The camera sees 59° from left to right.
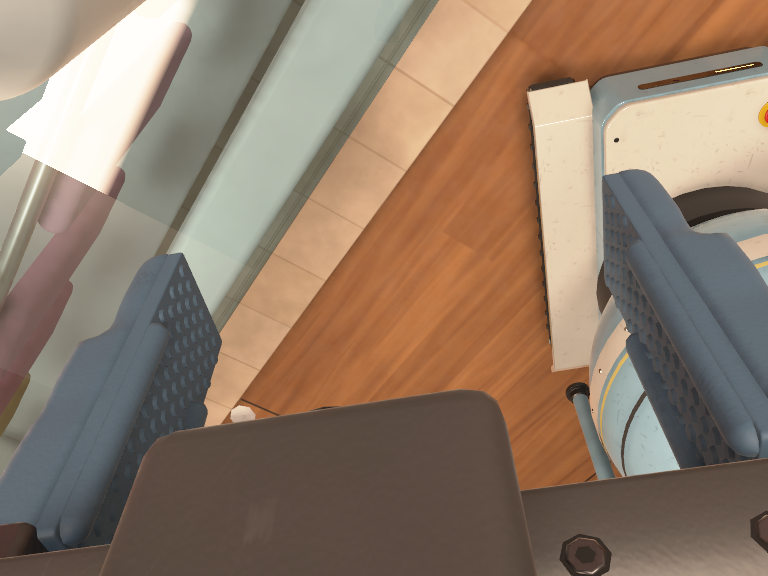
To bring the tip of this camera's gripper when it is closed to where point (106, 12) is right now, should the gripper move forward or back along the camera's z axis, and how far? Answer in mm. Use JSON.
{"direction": "forward", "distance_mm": 61}

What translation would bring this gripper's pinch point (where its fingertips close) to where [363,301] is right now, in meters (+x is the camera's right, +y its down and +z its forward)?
(-0.051, 0.037, 1.406)

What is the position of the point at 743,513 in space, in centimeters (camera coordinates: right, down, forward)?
(3.5, 2.2, 6.5)

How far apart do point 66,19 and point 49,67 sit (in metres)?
0.01

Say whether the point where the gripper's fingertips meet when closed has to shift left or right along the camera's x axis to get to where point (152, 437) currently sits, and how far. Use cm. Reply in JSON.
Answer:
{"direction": "left", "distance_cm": 4.7}

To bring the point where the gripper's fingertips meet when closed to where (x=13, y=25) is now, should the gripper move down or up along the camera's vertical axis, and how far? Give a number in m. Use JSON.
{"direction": "up", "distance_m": 0.062}

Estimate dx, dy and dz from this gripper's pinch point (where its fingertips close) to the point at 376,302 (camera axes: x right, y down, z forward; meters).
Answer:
(-0.020, 0.039, 1.408)

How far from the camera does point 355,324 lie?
1.60 m

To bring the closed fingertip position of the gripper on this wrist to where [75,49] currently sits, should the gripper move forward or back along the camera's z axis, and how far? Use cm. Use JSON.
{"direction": "forward", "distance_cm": 4.8}

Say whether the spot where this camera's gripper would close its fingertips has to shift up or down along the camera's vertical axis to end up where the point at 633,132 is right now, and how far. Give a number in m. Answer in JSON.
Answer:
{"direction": "up", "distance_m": 0.250}

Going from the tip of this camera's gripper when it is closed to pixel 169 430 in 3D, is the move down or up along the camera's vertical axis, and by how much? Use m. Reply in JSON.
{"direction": "down", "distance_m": 0.034}

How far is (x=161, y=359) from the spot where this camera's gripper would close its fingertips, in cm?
5.7

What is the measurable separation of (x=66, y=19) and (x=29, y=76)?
19 millimetres

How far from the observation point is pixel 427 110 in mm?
1272

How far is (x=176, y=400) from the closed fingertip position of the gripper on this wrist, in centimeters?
5.7

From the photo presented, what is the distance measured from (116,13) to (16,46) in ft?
0.21

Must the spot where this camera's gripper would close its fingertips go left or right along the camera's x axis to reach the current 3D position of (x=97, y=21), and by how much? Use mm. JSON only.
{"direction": "left", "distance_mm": 94}

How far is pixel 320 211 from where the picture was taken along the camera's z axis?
1398 millimetres

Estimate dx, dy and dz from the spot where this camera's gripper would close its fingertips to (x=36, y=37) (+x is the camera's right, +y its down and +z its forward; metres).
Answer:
(-0.097, -0.062, 0.024)

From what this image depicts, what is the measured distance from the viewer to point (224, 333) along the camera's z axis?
62.48 inches
